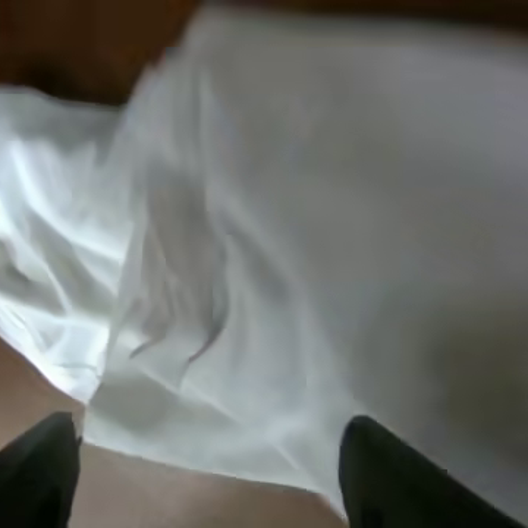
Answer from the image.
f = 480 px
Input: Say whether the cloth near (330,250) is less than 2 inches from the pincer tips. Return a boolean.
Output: false
